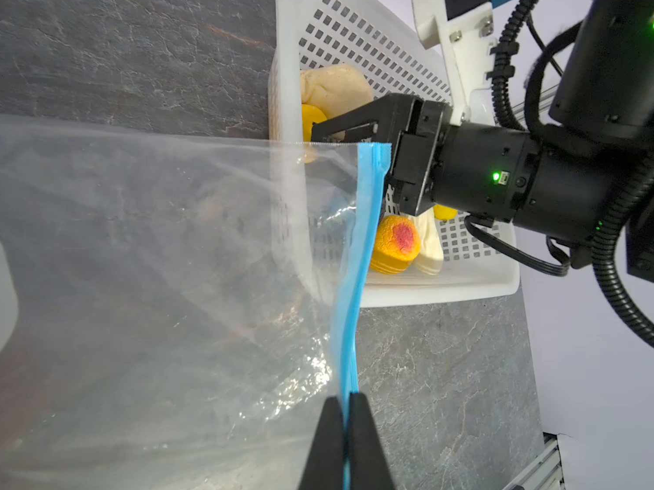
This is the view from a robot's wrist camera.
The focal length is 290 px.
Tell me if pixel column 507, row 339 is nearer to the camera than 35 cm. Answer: no
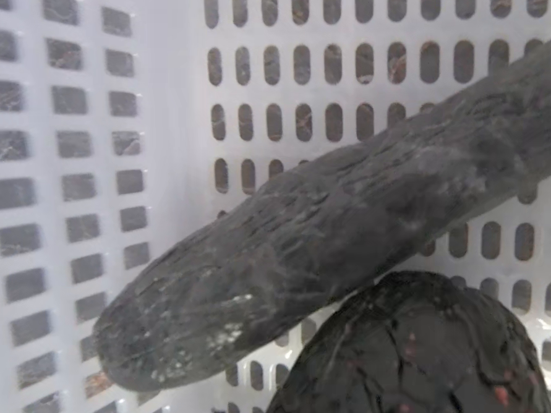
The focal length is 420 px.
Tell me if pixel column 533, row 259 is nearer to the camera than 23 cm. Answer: yes
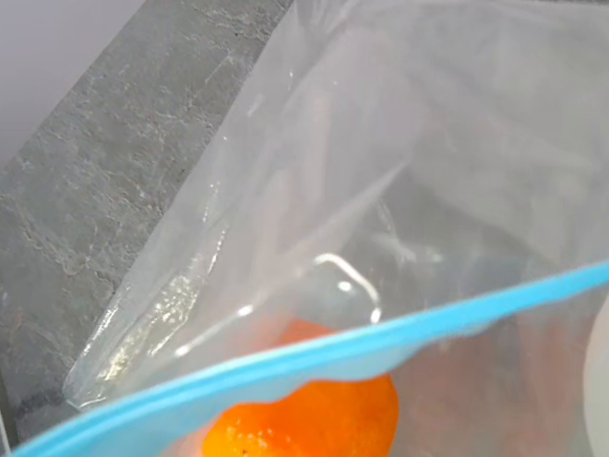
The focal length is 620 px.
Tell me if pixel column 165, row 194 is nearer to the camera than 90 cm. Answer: yes
